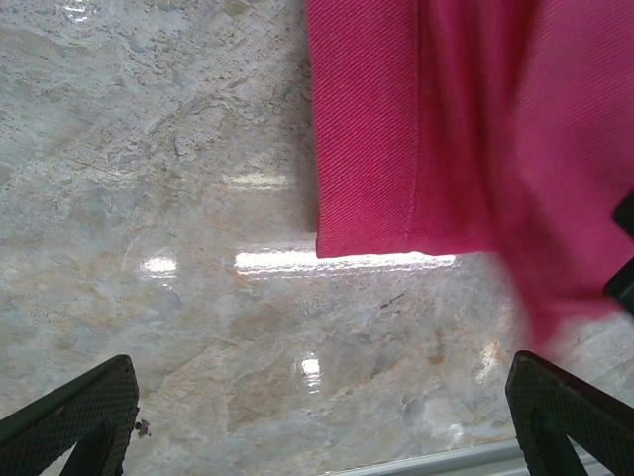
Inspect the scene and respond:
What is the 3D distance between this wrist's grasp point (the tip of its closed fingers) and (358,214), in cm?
7.8

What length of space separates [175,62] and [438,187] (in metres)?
0.113

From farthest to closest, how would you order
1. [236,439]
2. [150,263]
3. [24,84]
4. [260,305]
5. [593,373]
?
[593,373] → [236,439] → [260,305] → [150,263] → [24,84]

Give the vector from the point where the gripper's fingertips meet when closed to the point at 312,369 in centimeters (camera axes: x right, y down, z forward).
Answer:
(-0.3, 4.1, 12.8)

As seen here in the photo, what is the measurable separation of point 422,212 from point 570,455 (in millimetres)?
103

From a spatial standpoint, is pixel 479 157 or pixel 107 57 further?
pixel 479 157

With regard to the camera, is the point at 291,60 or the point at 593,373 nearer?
the point at 291,60

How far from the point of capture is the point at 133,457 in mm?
221

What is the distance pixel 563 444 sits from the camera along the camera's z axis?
8.1 cm

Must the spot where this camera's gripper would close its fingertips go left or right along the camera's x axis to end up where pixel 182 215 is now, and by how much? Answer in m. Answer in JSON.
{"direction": "left", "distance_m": 0.058}

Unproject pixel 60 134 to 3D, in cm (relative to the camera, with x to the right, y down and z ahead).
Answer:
(-9.4, -3.9, 14.1)

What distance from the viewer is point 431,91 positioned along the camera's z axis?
0.145m

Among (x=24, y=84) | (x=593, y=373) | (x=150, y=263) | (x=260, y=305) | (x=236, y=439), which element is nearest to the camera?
(x=24, y=84)

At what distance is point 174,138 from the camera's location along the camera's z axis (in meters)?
0.151

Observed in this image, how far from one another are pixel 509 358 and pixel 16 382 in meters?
0.286

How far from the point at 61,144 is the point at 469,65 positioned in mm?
152

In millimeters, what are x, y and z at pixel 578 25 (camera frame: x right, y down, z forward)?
(87, -72, 128)

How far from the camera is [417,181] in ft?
0.518

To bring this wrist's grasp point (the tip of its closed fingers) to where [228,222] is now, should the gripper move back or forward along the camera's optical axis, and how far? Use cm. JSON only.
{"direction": "forward", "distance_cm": 7.6}

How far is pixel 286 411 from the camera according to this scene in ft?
0.766

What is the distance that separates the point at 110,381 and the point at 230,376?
13.4 centimetres

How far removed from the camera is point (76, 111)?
0.139 metres

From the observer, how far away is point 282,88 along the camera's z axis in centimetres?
15.3

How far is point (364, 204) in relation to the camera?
0.157 metres

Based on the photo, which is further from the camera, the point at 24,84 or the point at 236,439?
the point at 236,439

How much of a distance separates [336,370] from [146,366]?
104 mm

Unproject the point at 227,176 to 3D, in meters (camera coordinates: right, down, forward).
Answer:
(-0.037, -0.027, 0.163)
